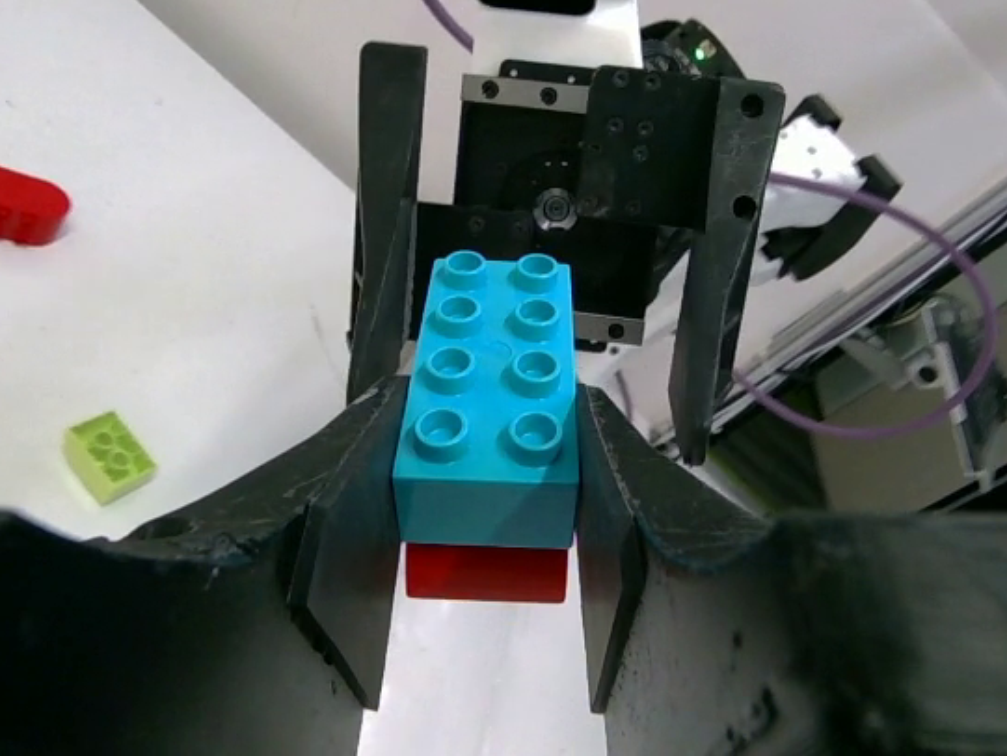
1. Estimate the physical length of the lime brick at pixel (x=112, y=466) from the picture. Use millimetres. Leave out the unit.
52
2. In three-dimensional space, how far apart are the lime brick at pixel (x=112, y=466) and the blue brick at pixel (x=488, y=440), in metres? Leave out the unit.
0.396
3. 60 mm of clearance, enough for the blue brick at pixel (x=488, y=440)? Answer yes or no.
yes
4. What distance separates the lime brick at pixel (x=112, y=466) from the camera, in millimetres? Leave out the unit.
436
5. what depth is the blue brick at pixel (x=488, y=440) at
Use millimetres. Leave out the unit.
127
